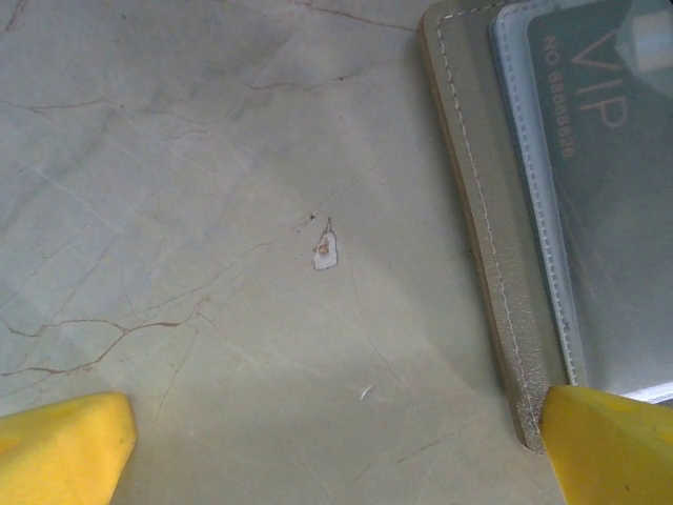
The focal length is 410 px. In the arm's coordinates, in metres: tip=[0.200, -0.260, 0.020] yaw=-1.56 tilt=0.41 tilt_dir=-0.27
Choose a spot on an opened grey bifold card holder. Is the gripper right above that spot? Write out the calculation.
Opened grey bifold card holder: pixel (457, 159)
Going straight down, the gripper lands at: (331, 402)
Gap right in the picture ~ 0.028 m
Gap up in the picture ~ 0.056 m
Picture right, in the arm's axes = (cos(yaw), sin(yaw)) = (cos(-1.56), sin(-1.56)) = (0.011, -1.000)
Picture up, in the arm's axes = (-sin(yaw), cos(yaw)) = (1.000, 0.011)
Move = gap right * picture right + gap up * picture up = 0.028 * (0.011, -1.000) + 0.056 * (1.000, 0.011) = (0.056, -0.027) m
Goal = tip + move = (0.200, -0.260) + (0.056, -0.027) = (0.256, -0.287) m
Distance to move = sqrt(0.056**2 + (-0.027)**2) = 0.062 m
Lined up (within 0.02 m)? 0.062 >= 0.02, so no
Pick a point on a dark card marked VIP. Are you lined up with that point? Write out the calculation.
Dark card marked VIP: pixel (605, 209)
Going straight down, the gripper lands at: (331, 402)
Gap right in the picture ~ 0.057 m
Gap up in the picture ~ 0.044 m
Picture right, in the arm's axes = (cos(yaw), sin(yaw)) = (cos(-1.56), sin(-1.56)) = (0.011, -1.000)
Picture up, in the arm's axes = (-sin(yaw), cos(yaw)) = (1.000, 0.011)
Move = gap right * picture right + gap up * picture up = 0.057 * (0.011, -1.000) + 0.044 * (1.000, 0.011) = (0.045, -0.057) m
Goal = tip + move = (0.200, -0.260) + (0.045, -0.057) = (0.245, -0.317) m
Distance to move = sqrt(0.045**2 + (-0.057)**2) = 0.073 m
Lined up (within 0.02 m)? 0.073 >= 0.02, so no
